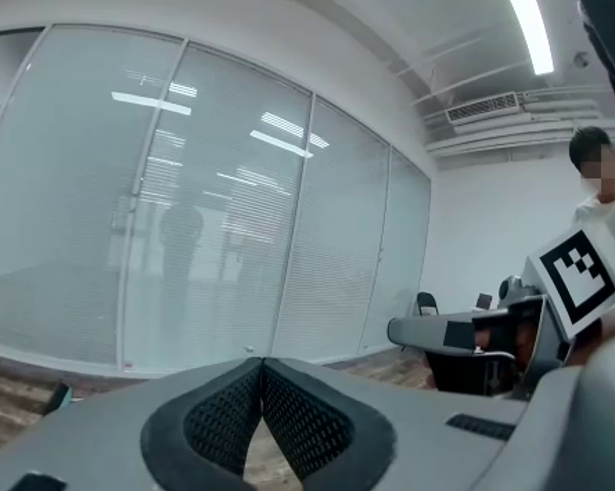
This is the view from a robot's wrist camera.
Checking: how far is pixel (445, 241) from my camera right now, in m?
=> 3.115 m.
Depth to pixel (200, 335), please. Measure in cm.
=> 121.9 cm.
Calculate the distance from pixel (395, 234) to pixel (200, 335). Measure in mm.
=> 2335 mm.
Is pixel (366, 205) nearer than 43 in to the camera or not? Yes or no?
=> No.
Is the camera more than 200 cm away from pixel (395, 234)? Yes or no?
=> Yes.
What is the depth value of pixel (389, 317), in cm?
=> 258.1 cm.
